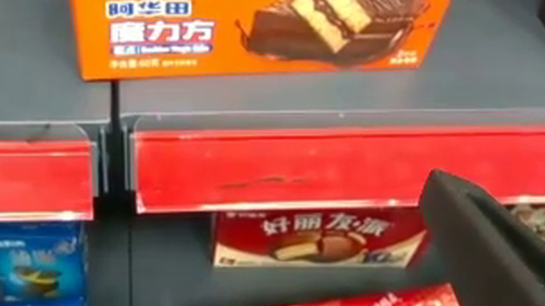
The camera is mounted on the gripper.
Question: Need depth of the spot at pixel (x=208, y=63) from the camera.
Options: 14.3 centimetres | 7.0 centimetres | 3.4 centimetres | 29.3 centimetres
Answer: 29.3 centimetres

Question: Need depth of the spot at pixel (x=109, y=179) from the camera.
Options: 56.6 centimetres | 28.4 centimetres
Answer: 28.4 centimetres

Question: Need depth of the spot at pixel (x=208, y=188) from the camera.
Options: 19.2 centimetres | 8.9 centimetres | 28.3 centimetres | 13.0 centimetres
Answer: 28.3 centimetres

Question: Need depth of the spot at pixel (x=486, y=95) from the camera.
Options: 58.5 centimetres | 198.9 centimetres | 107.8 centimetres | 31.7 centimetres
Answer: 31.7 centimetres

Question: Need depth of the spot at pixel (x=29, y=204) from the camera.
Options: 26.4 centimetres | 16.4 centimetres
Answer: 26.4 centimetres

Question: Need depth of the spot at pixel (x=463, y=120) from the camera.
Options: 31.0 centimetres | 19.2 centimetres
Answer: 31.0 centimetres

